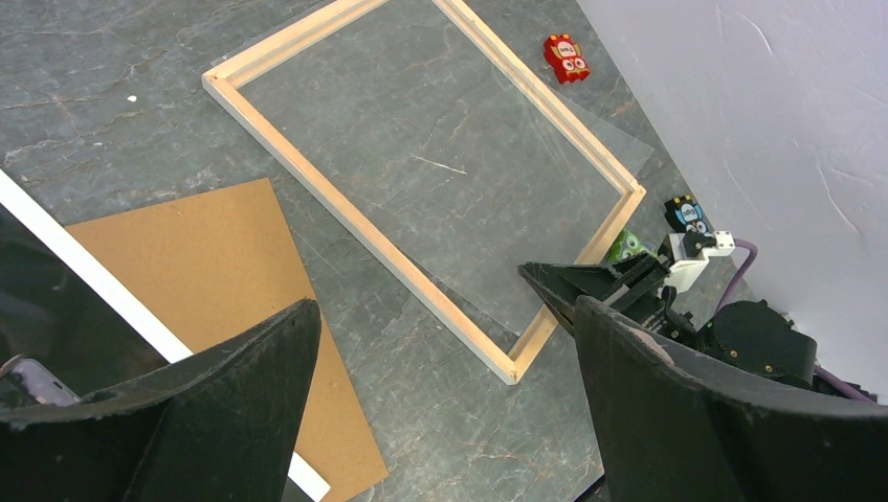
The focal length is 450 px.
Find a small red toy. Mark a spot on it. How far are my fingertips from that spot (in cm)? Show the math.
Where the fingertips would meet: at (445, 309), depth ≈ 14.9 cm
Small red toy: at (562, 52), depth ≈ 63.9 cm
Forward = object depth − fingertip depth = 63.9 − 14.9 = 49.0 cm
Right of the fingertips ≈ 16.0 cm
Down from the fingertips ≈ -30.2 cm
Distance = √(forward² + right² + down²) = √(49.0² + 16.0² + (-30.2)²) = 59.7 cm
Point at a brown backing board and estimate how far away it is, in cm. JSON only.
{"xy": [198, 251], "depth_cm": 39.8}
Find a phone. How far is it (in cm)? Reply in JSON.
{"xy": [31, 387], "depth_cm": 33.1}
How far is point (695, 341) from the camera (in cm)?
34.1
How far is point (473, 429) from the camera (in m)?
0.45
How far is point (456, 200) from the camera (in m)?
0.52
